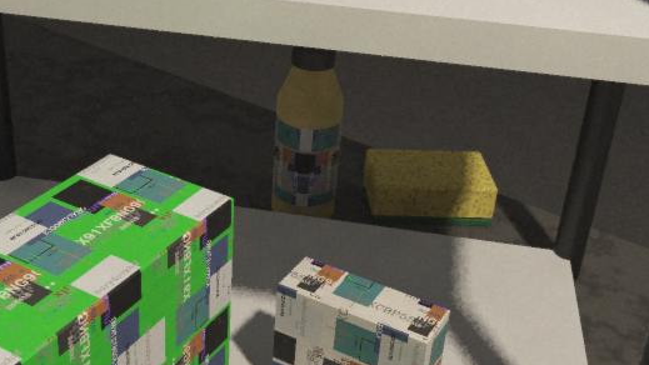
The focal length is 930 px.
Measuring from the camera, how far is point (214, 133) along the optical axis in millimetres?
794

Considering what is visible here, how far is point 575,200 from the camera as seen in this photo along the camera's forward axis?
61.4 centimetres

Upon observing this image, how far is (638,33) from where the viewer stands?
33.6 centimetres

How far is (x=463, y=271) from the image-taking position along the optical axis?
61.4 centimetres

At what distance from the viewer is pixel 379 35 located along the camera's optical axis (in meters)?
0.34

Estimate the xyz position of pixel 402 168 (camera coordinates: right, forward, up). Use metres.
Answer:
(0.057, 0.697, 0.011)

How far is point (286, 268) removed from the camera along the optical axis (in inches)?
23.69

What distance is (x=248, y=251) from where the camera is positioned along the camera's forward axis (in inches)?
24.18

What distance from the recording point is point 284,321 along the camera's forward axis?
1.557 ft

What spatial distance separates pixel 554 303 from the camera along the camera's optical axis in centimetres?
59.2
